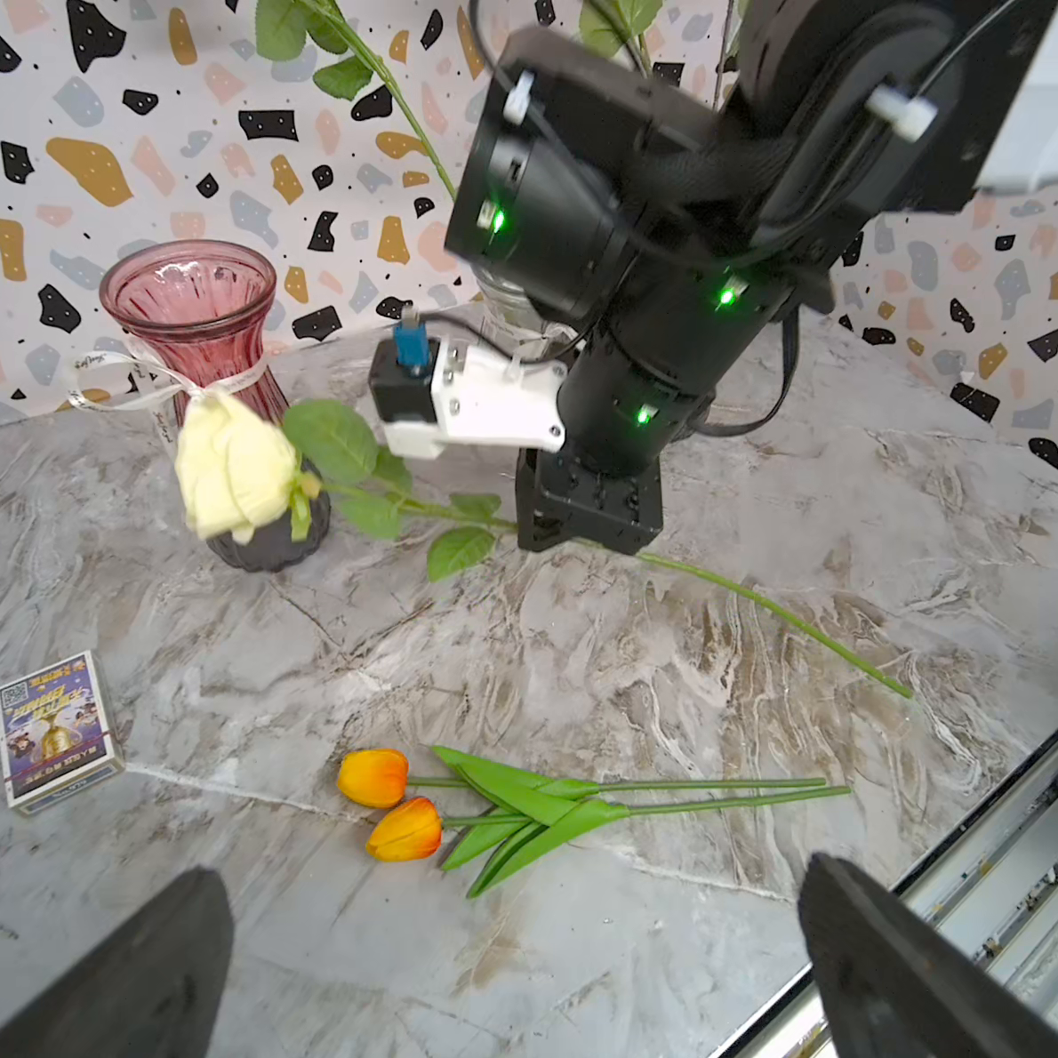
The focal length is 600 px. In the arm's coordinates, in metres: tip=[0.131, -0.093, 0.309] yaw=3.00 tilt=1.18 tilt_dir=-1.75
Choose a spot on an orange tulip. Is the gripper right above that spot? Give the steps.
Orange tulip: at (411, 831)
Spot straight below the gripper: (476, 1041)
Offset right in the image ≈ -0.043 m
Offset up in the image ≈ 0.092 m
Image right, in the arm's axes = (cos(yaw), sin(yaw)) = (cos(3.00), sin(3.00)) = (-0.990, 0.141)
Image up, in the arm's axes = (-sin(yaw), cos(yaw)) = (-0.141, -0.990)
Move = offset right * image right + offset up * image up = -0.043 * (-0.990, 0.141) + 0.092 * (-0.141, -0.990) = (0.030, -0.097) m
New position = tip + move = (0.131, -0.093) + (0.030, -0.097) = (0.161, -0.190) m
Length of the move = sqrt(0.030^2 + (-0.097)^2) = 0.102 m
Lined up (within 0.02 m)? 0.102 >= 0.02, so no
